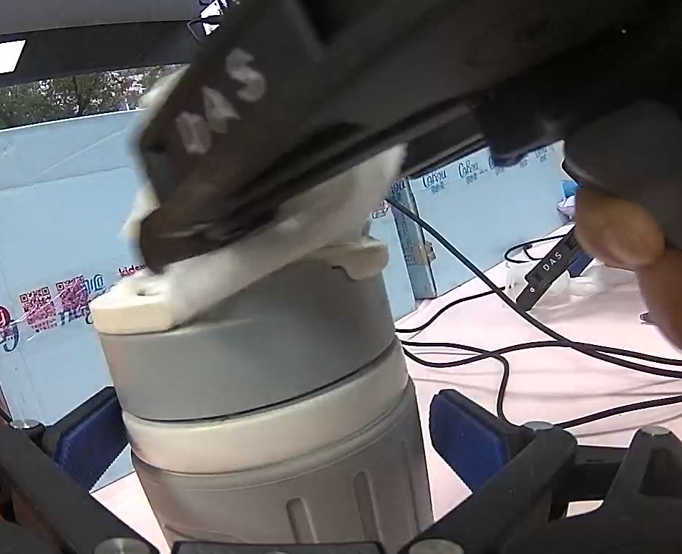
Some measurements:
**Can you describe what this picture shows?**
A dark gripper marked DAS holds white, tissue-like material over the top of a grey and white cylindrical container, with black cables and light blue panels behind.

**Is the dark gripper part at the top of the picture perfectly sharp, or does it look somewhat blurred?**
It looks somewhat blurred, including the lettering on it.

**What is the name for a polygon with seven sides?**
A heptagon

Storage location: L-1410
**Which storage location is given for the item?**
The storage location given is L-1410.

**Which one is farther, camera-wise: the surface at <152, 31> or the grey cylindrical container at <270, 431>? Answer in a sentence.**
Checking the surface at <152, 31> against the grey cylindrical container at <270, 431>, the farther from the camera turns out to be the surface at <152, 31>.

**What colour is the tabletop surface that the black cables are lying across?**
The cables are lying across a pale pink surface.

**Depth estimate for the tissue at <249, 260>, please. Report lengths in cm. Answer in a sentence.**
The image puts the tissue at <249, 260> at a depth of 9.8 cm.

